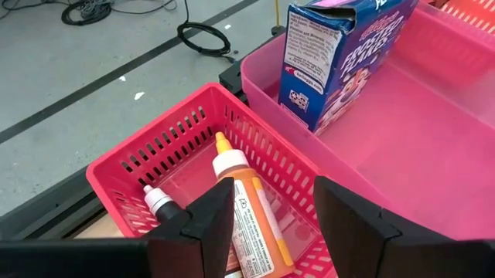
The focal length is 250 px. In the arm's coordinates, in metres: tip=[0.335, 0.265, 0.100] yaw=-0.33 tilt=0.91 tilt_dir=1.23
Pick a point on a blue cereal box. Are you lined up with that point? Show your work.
Blue cereal box: pixel (340, 53)
Where the gripper would land if lowered straight down: (264, 223)
Error right in the image ≈ 0.041 m
Error up in the image ≈ 0.075 m
Image right, in the arm's axes = (cos(yaw), sin(yaw)) = (cos(-0.33), sin(-0.33)) = (0.946, -0.324)
Image up, in the arm's axes = (-sin(yaw), cos(yaw)) = (0.324, 0.946)
Move = error right · image right + error up · image up = 0.041 · (0.946, -0.324) + 0.075 · (0.324, 0.946) = (0.063, 0.058) m
Target = tip + move = (0.335, 0.265) + (0.063, 0.058) = (0.398, 0.323) m
Length of the move = √(0.063² + 0.058²) = 0.086 m
Lined up (within 0.02 m)? 0.086 ≥ 0.02, so no
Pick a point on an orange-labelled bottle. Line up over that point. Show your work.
Orange-labelled bottle: pixel (252, 220)
Where the gripper would land if lowered straight down: (264, 223)
Error right in the image ≈ -0.008 m
Error up in the image ≈ 0.002 m
Image right, in the arm's axes = (cos(yaw), sin(yaw)) = (cos(-0.33), sin(-0.33)) = (0.946, -0.324)
Image up, in the arm's axes = (-sin(yaw), cos(yaw)) = (0.324, 0.946)
Move = error right · image right + error up · image up = -0.008 · (0.946, -0.324) + 0.002 · (0.324, 0.946) = (-0.007, 0.004) m
Target = tip + move = (0.335, 0.265) + (-0.007, 0.004) = (0.328, 0.269) m
Length of the move = √((-0.007)² + 0.004²) = 0.008 m
Already lined up (within 0.02 m)? 0.008 < 0.02, so yes
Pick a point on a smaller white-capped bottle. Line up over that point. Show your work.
Smaller white-capped bottle: pixel (158, 202)
Where the gripper would land if lowered straight down: (264, 223)
Error right in the image ≈ -0.079 m
Error up in the image ≈ 0.020 m
Image right, in the arm's axes = (cos(yaw), sin(yaw)) = (cos(-0.33), sin(-0.33)) = (0.946, -0.324)
Image up, in the arm's axes = (-sin(yaw), cos(yaw)) = (0.324, 0.946)
Move = error right · image right + error up · image up = -0.079 · (0.946, -0.324) + 0.020 · (0.324, 0.946) = (-0.068, 0.045) m
Target = tip + move = (0.335, 0.265) + (-0.068, 0.045) = (0.267, 0.310) m
Length of the move = √((-0.068)² + 0.045²) = 0.082 m
Already lined up (within 0.02 m)? 0.082 ≥ 0.02, so no
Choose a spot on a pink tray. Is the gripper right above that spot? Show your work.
Pink tray: pixel (433, 154)
Where the gripper would land if lowered straight down: (264, 223)
Error right in the image ≈ 0.159 m
Error up in the image ≈ 0.068 m
Image right, in the arm's axes = (cos(yaw), sin(yaw)) = (cos(-0.33), sin(-0.33)) = (0.946, -0.324)
Image up, in the arm's axes = (-sin(yaw), cos(yaw)) = (0.324, 0.946)
Move = error right · image right + error up · image up = 0.159 · (0.946, -0.324) + 0.068 · (0.324, 0.946) = (0.172, 0.013) m
Target = tip + move = (0.335, 0.265) + (0.172, 0.013) = (0.507, 0.278) m
Length of the move = √(0.172² + 0.013²) = 0.172 m
Lined up (within 0.02 m)? 0.172 ≥ 0.02, so no
